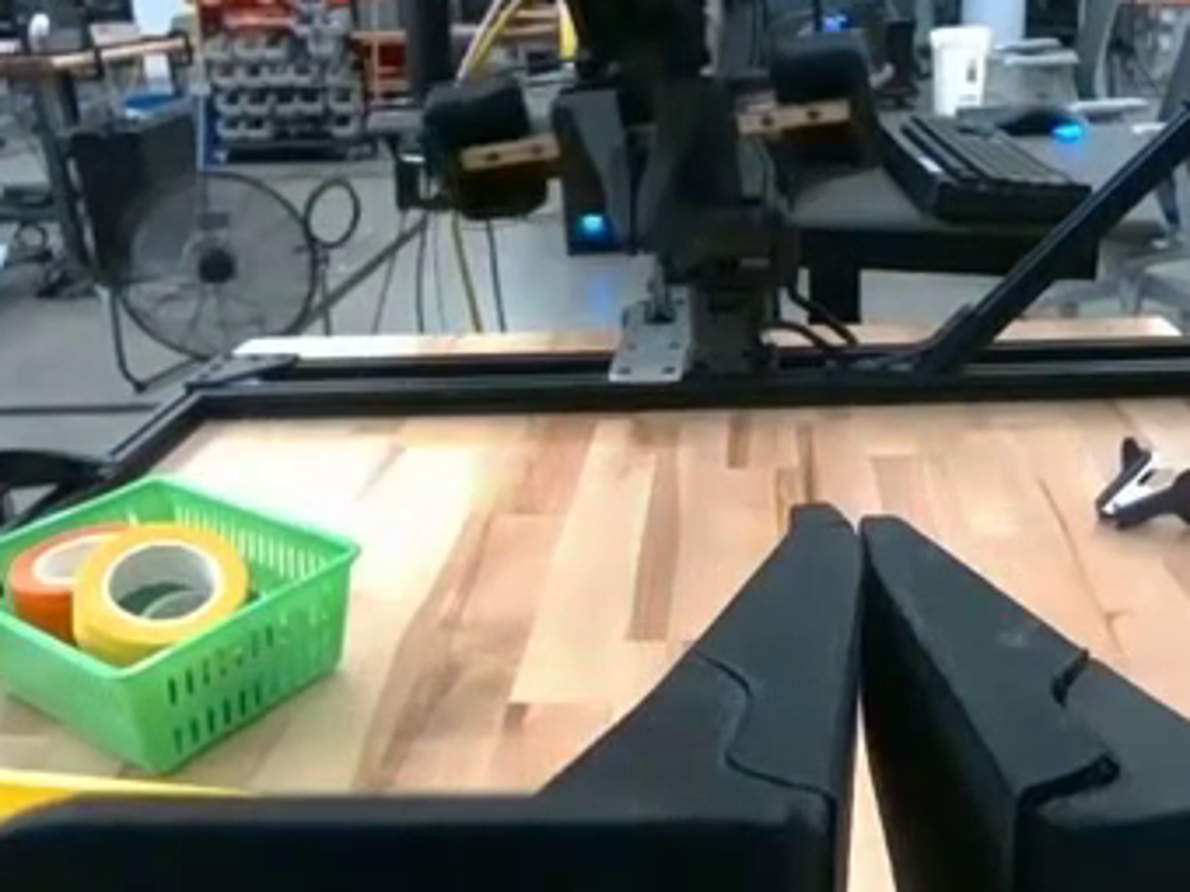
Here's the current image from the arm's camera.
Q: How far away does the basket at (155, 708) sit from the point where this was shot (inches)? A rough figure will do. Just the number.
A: 16
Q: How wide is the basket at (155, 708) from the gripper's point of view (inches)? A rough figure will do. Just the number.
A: 6
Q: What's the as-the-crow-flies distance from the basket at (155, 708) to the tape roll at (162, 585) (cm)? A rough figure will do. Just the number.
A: 7
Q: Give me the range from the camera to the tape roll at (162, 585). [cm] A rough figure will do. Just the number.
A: 46
